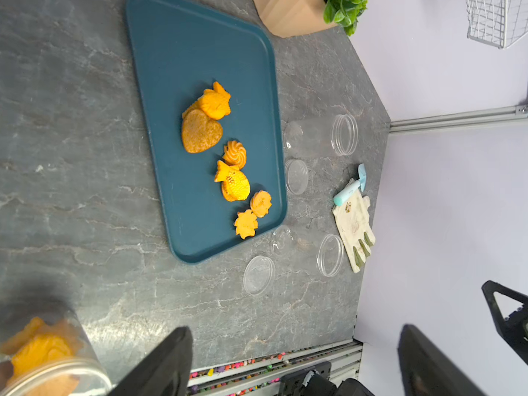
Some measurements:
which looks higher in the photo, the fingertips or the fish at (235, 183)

The fish at (235, 183)

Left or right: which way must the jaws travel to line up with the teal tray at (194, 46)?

Left

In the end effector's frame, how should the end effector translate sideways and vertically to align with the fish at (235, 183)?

7.5 cm to the left, 5.1 cm down

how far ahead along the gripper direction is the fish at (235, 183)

26.1 cm

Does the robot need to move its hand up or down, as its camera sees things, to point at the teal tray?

Up

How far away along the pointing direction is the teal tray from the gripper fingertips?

30.5 cm

